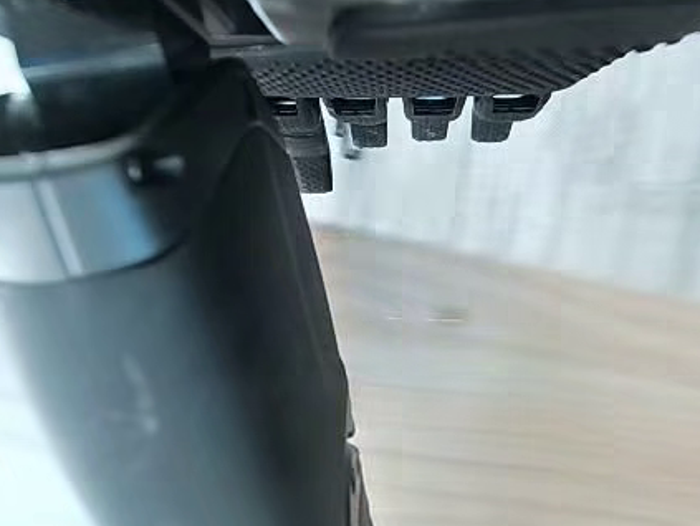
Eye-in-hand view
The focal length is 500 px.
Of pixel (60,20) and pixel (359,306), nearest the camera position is pixel (60,20).
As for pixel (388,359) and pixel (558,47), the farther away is pixel (388,359).
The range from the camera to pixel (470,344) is 20.0 cm.
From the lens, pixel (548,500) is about 20.4 cm away.
